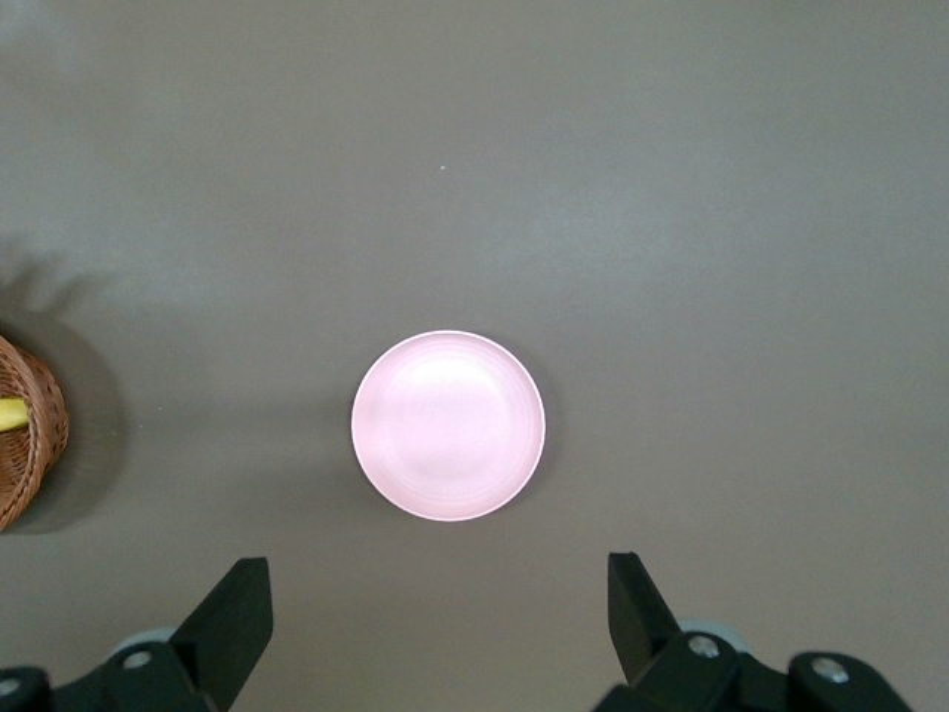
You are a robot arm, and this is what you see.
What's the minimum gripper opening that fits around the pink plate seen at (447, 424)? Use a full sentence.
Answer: The real-world width of the pink plate seen at (447, 424) is close to 19.7 cm.
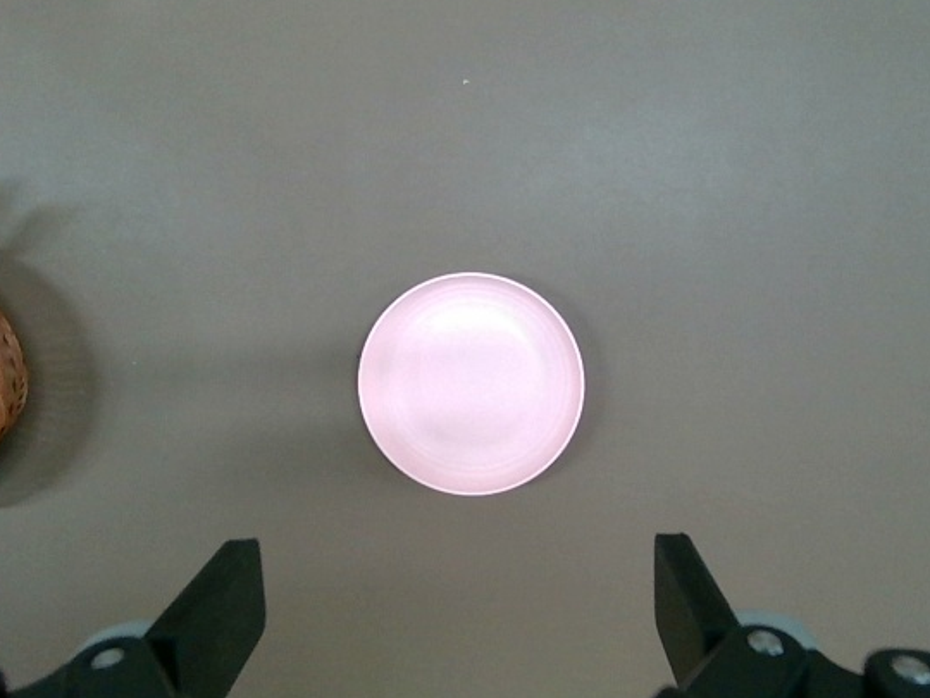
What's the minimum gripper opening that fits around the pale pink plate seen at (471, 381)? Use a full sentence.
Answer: The real-world width of the pale pink plate seen at (471, 381) is close to 19.7 cm.
